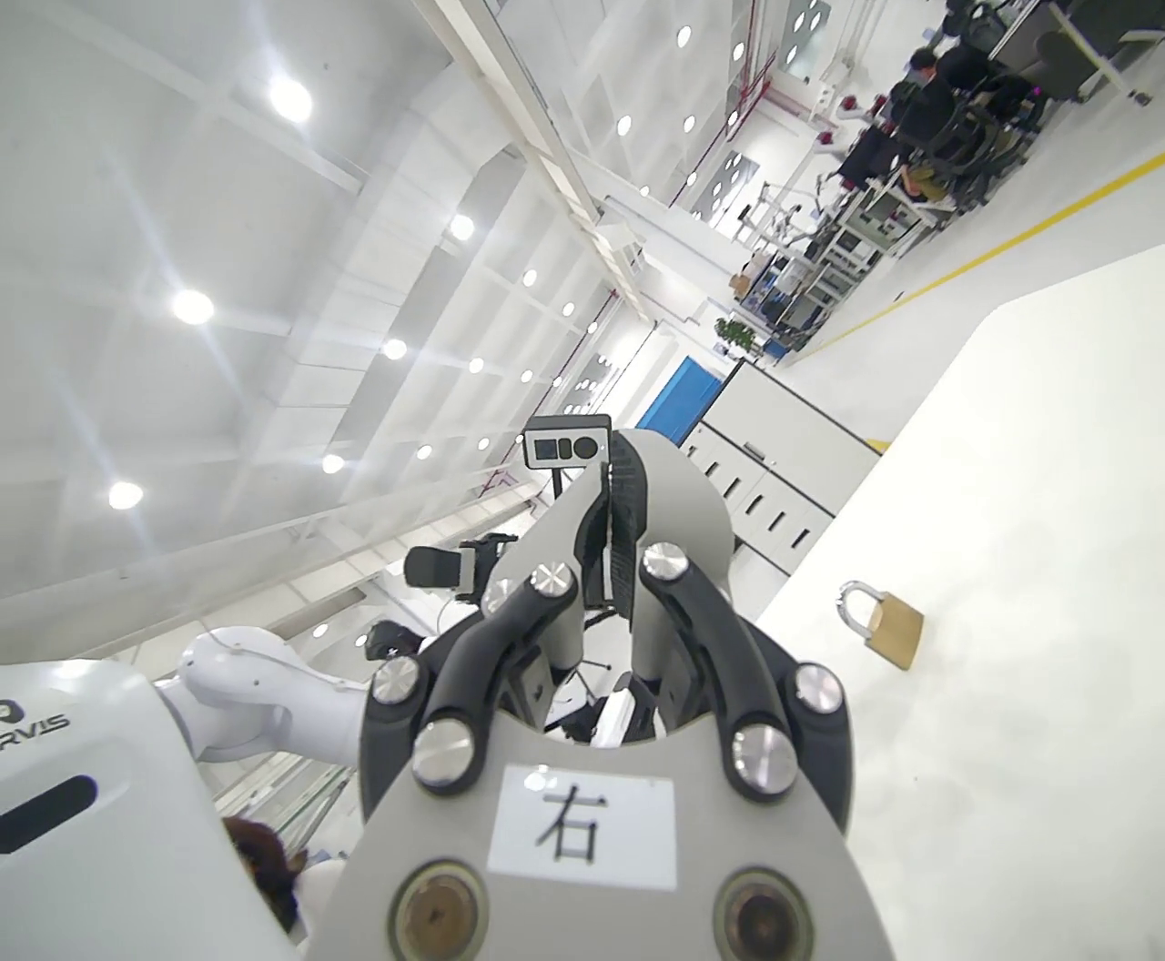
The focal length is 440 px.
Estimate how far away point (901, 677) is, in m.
0.30
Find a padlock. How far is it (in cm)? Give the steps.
Location: (882, 618)
Opposite edges: (864, 644), (895, 596)
Span in pixels = sqrt((895 - 864)**2 + (644 - 596)**2) = 57 px
Real span ~ 4.3 cm
Depth = focal length * real span / span in pixels = 440 * 4.3 / 57 = 33.2 cm
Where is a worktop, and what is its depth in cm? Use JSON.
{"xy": [1018, 581], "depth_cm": 25.5}
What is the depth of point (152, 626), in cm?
389.1
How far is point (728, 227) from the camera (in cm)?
702.7
